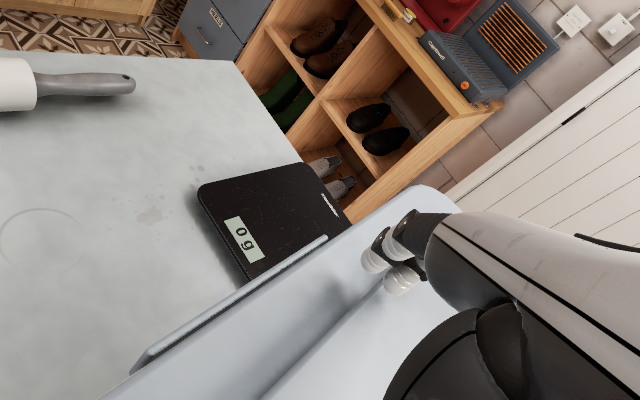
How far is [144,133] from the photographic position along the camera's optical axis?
0.534 m

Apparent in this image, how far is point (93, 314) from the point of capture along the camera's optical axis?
0.379m

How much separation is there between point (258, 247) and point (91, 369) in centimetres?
21.3

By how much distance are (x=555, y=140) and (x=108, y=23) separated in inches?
77.68

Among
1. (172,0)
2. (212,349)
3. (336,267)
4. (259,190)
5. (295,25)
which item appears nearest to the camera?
(212,349)

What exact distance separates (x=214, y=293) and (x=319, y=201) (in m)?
0.228

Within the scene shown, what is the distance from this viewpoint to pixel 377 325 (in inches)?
8.32

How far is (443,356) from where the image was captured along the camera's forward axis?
0.081 m

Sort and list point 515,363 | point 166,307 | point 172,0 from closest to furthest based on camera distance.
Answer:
point 515,363 < point 166,307 < point 172,0

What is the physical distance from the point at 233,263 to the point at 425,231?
38.4 centimetres

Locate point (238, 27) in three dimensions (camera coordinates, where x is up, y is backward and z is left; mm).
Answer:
(748, -1852, 353)

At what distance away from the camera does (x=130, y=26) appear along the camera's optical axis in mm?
2038

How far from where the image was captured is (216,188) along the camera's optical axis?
527 mm

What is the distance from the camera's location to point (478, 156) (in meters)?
1.881

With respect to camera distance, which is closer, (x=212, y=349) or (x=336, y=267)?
(x=212, y=349)

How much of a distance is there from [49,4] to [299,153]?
1206 mm

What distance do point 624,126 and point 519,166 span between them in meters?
0.361

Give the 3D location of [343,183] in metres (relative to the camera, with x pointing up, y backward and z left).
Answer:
(0.076, -1.978, -0.109)

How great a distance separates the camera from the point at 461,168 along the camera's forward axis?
1938 millimetres

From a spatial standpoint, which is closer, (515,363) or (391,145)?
(515,363)

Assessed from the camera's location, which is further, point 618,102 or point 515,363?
point 618,102

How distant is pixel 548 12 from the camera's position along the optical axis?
161.0 centimetres

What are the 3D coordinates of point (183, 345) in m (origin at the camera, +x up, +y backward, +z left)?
(-0.054, -0.158, 0.050)
